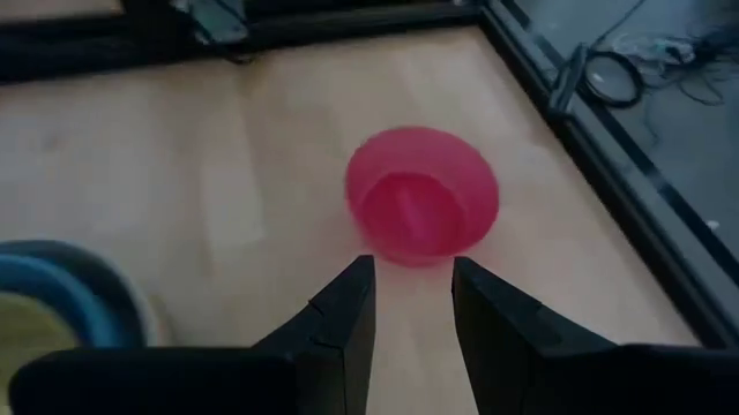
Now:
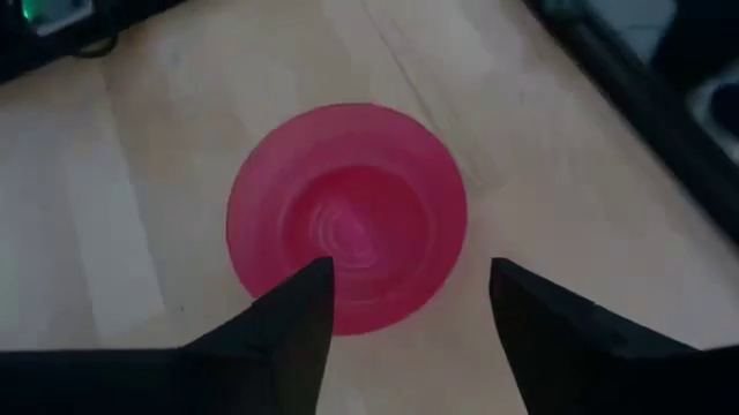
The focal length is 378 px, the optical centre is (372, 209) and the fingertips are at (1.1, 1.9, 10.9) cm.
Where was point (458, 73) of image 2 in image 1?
[485, 133]
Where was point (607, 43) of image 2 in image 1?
[585, 137]
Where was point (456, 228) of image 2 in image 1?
[484, 225]
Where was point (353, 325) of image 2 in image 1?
[411, 261]
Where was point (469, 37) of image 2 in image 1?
[493, 114]
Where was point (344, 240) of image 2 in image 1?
[405, 217]
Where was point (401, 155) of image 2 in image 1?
[453, 168]
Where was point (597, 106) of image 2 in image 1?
[574, 175]
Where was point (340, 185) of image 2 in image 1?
[408, 180]
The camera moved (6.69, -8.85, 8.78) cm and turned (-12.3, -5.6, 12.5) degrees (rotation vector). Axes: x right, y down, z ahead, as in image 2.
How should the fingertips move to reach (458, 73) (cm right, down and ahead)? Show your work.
Match in image 1: (485, 133)
Lens distortion: small
Corrected for the turn = (485, 133) rotated by (12.3, 5.6, -12.5) degrees = (506, 9)
Shift in y = 9 - 73 = -64 px
Pixels from centre = 9 - 209 = -200 px
Depth = (focal length * move down - pixels from centre * move ahead) / shift = (378 * (-8.85) - (-200) * 8.78) / (-64) = (-3345.3 - (-1756)) / (-64) = -1589.3 / (-64) = 24.8 cm
Right of the camera = (x - centre x) * depth / focal length = (458 - 372) * 24.8 / 378 = 5.6 cm
Down from the camera = (y - centre y) * depth / focal length = (73 - 209) * 24.8 / 378 = -8.9 cm
From the fingertips = (right, down, depth) - fingertips = (5.6, -8.9, 24.8) - (1.1, 1.9, 10.9) = (4.5, -10.8, 13.9) cm
If I closed now, would that point be between the fingertips? no
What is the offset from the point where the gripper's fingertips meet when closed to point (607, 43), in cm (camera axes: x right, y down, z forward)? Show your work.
Match in image 1: (585, 137)
Lens distortion: small
Corrected for the turn = (585, 137) rotated by (12.3, 5.6, -12.5) degrees = (624, -17)
Shift in y = -17 - 43 = -60 px
Pixels from centre = -17 - 209 = -226 px
Depth = (focal length * move down - pixels from centre * move ahead) / shift = (378 * (-8.85) - (-226) * 8.78) / (-60) = (-3345.3 - (-1984.28)) / (-60) = -1361.02 / (-60) = 22.7 cm
Right of the camera ~ 14.3 cm
Down from the camera ~ -10.2 cm
From the fingertips = (right, down, depth) - fingertips = (14.3, -10.2, 22.7) - (1.1, 1.9, 10.9) = (13.2, -12.1, 11.8) cm
If I closed now, would that point be between the fingertips? no
